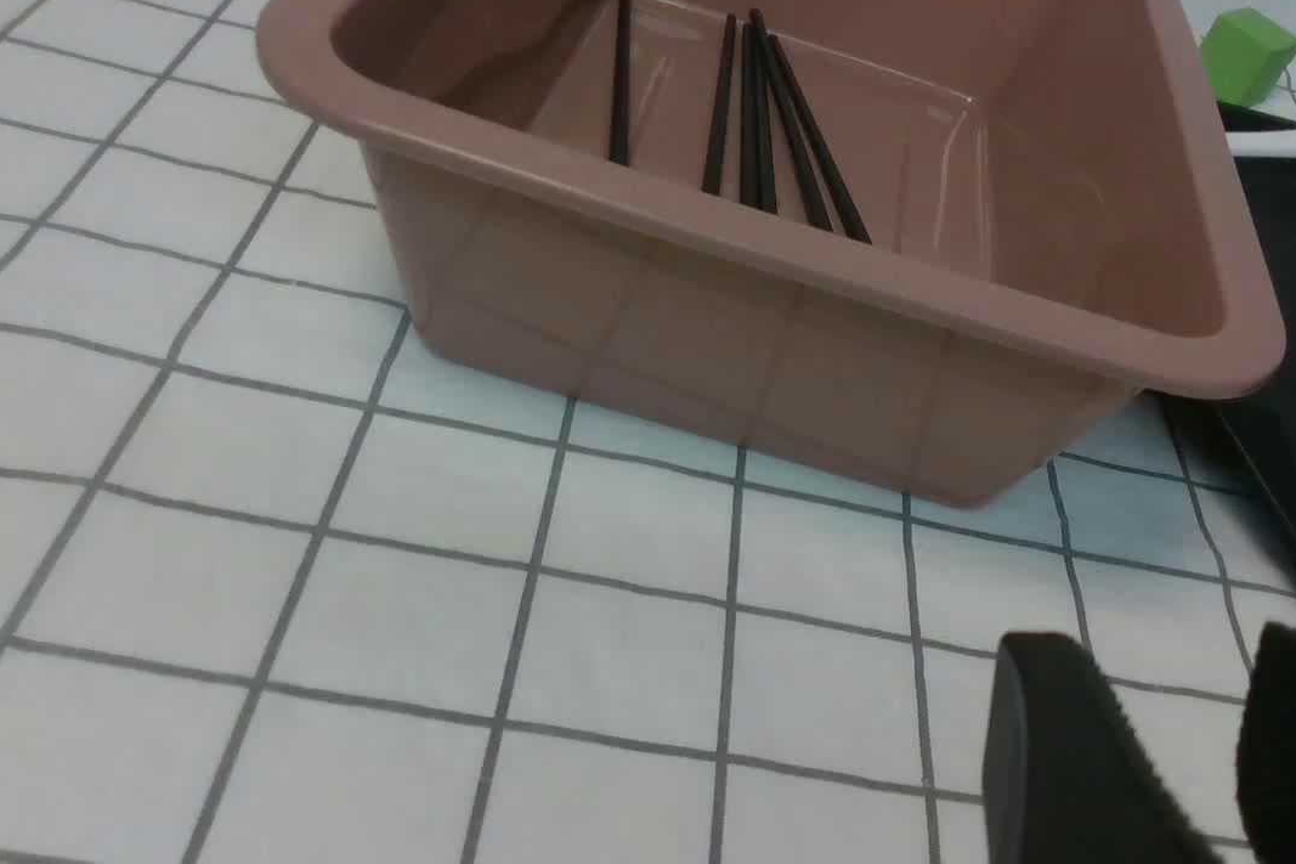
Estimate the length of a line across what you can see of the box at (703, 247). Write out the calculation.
True span ≈ 19.7 cm
Opposite edges: (392, 247), (1258, 247)
Span in the image = 1258 - 392 = 866 px
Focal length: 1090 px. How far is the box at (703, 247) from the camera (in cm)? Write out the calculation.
Distance from the camera = focal length · true span / span in the image = 1090 · 19.7 / 866 = 24.8 cm
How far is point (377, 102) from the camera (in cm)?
20.7
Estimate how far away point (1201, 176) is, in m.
0.273
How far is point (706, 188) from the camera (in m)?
0.375
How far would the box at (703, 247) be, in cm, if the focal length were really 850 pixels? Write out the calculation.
Distance from the camera = focal length · true span / span in the image = 850 · 19.7 / 866 = 19.3 cm
